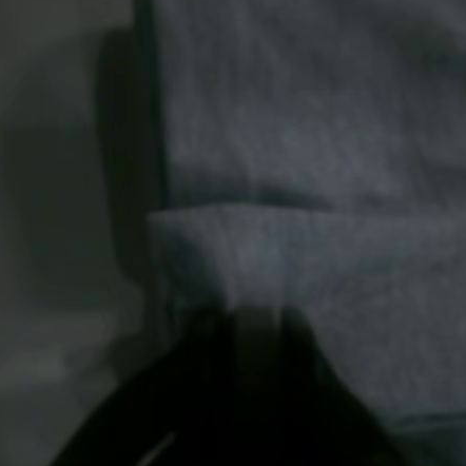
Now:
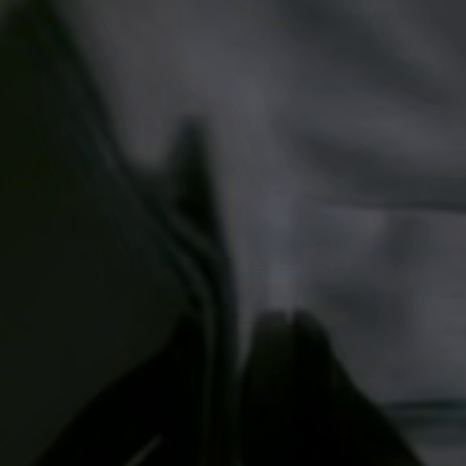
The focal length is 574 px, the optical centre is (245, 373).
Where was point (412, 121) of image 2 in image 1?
[298, 127]
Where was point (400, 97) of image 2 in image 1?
[280, 103]
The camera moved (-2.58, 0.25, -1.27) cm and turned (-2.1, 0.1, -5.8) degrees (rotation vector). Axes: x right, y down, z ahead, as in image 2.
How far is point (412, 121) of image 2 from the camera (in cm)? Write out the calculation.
In image 1: (298, 127)
Lens distortion: small
With the camera's turn undone = (298, 127) rotated by (2.1, -0.1, 5.8) degrees = (324, 109)
Parallax in x = 324 − 412 = -88 px
Pixels from centre = 324 − 245 = 79 px
Depth = (focal length × move right − pixels from centre × move ahead) ÷ parallax = (574 × (-2.58) − 79 × (-1.27)) ÷ (-88) = (-1480.92 − (-100.33)) ÷ (-88) = -1380.59 ÷ (-88) = 15.7 cm
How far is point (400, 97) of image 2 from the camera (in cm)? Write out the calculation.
In image 1: (280, 103)
Lens distortion: small
With the camera's turn undone = (280, 103) rotated by (2.1, -0.1, 5.8) degrees = (308, 82)
Parallax in x = 308 − 400 = -92 px
Pixels from centre = 308 − 245 = 63 px
Depth = (focal length × move right − pixels from centre × move ahead) ÷ parallax = (574 × (-2.58) − 63 × (-1.27)) ÷ (-92) = (-1480.92 − (-80.01)) ÷ (-92) = -1400.91 ÷ (-92) = 15.2 cm
